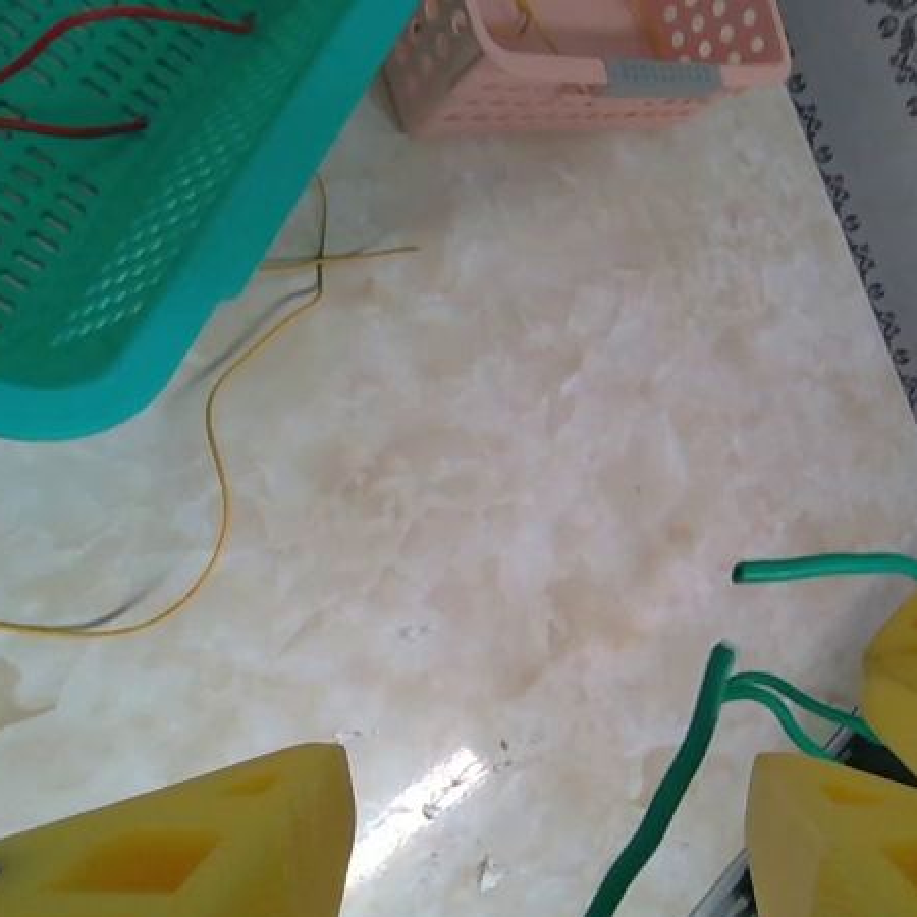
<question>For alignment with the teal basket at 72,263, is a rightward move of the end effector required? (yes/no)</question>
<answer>no</answer>
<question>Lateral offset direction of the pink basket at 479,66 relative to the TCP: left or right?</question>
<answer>To grasp the pink basket at 479,66, the jaws have to slide left.</answer>
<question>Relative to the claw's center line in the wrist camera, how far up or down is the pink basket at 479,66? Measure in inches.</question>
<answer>The vertical component of the pink basket at 479,66's offset from the gripper axis, in the wrist image, is 3.4 in up.</answer>
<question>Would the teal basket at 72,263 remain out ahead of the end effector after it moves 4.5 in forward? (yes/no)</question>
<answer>yes</answer>
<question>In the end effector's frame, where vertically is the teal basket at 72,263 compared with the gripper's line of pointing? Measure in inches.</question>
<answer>To line the gripper up with the teal basket at 72,263 in its own frame, it must move 0.9 in up.</answer>
